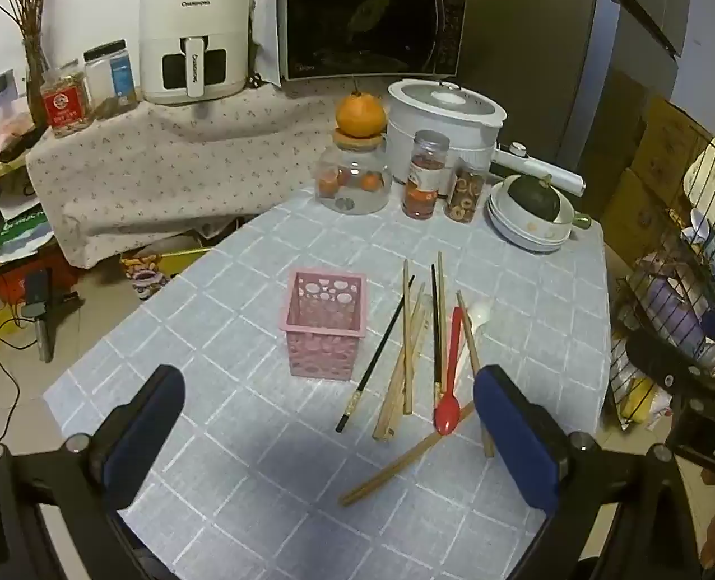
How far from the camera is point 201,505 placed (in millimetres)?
259

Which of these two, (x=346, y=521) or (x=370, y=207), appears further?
(x=370, y=207)

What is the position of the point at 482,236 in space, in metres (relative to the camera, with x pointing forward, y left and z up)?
(0.574, -0.222, 0.092)

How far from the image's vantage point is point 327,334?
0.988 feet

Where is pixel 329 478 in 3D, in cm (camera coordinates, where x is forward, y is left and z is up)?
(30.0, 2.4, -18.5)

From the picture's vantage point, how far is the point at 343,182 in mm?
543

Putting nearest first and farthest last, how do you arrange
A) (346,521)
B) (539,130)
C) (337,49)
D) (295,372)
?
(346,521)
(295,372)
(337,49)
(539,130)

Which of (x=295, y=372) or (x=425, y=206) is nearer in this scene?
(x=295, y=372)

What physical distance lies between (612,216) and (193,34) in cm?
138.3

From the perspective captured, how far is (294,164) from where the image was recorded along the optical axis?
0.738 meters

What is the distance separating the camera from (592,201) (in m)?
0.899

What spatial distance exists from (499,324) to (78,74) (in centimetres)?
85.6

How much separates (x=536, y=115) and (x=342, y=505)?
94.1cm

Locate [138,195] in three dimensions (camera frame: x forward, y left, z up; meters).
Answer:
(0.592, 0.455, 0.195)

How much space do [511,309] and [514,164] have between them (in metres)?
0.310

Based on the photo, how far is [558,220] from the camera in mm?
523

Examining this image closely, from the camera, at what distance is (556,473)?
0.207ft

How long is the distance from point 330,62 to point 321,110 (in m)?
0.126

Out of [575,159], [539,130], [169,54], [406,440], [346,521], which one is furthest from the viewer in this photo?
[539,130]

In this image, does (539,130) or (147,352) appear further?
(539,130)

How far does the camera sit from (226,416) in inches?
12.92

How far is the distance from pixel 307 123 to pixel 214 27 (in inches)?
11.97

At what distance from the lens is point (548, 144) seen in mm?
747
